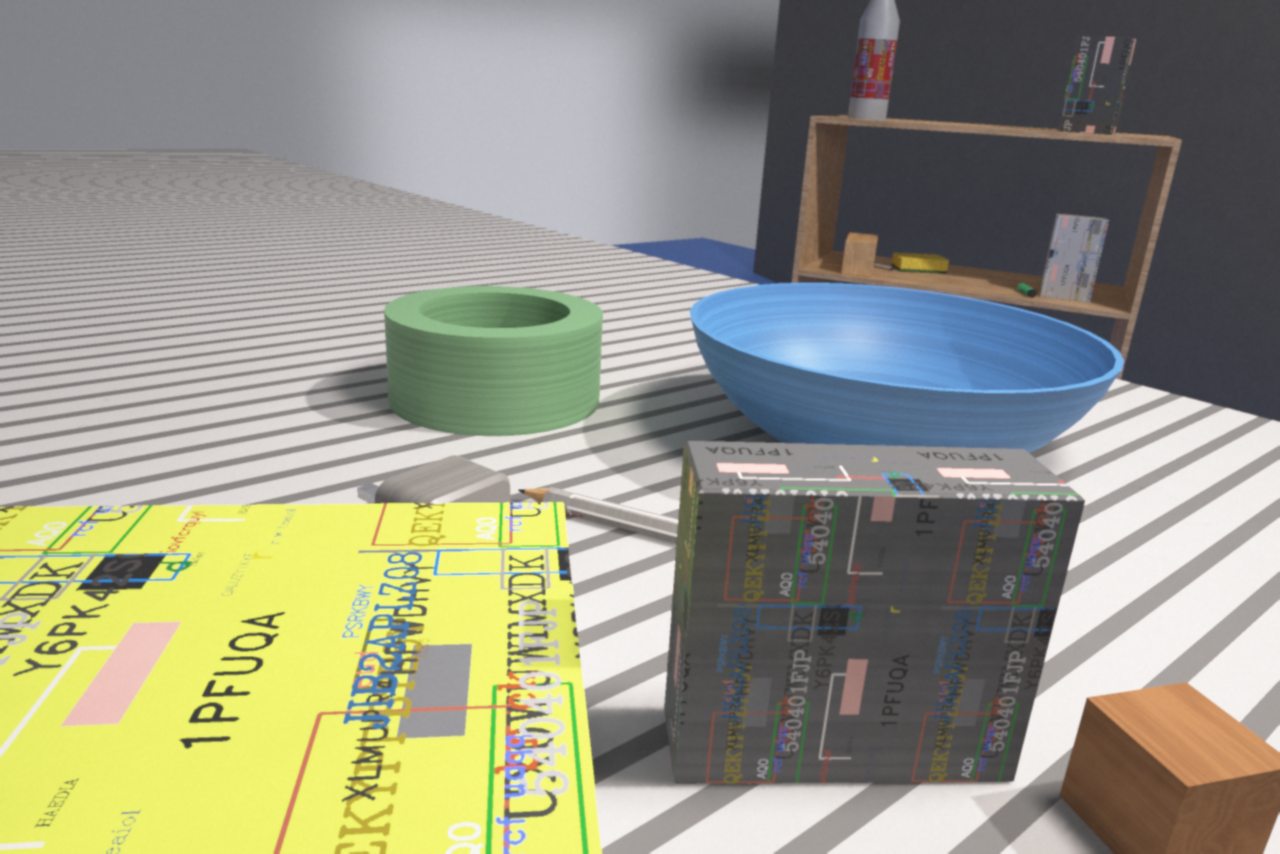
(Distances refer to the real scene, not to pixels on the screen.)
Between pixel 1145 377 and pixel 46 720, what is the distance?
124.40 inches

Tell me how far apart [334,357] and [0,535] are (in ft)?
0.947

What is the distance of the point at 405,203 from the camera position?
1162mm

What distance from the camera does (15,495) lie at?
0.339m

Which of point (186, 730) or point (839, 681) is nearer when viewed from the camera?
point (186, 730)

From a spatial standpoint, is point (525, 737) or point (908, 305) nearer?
point (525, 737)

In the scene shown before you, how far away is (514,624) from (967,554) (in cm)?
10.6

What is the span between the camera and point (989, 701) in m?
0.212

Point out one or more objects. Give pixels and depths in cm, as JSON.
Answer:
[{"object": "bowl", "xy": [899, 354], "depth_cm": 49.8}, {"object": "box", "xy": [861, 611], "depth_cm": 20.1}]

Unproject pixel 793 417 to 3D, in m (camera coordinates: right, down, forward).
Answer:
(0.063, -0.004, 0.365)

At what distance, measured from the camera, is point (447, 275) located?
75.5 centimetres

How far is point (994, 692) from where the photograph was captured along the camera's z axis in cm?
21.1

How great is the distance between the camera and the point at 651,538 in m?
0.333

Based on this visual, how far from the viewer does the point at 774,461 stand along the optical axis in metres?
0.204

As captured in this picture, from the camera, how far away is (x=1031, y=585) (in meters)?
0.201

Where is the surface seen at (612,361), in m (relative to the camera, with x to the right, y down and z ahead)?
(-0.017, -0.040, 0.545)

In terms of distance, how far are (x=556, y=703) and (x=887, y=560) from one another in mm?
78

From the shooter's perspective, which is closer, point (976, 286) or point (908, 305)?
point (908, 305)
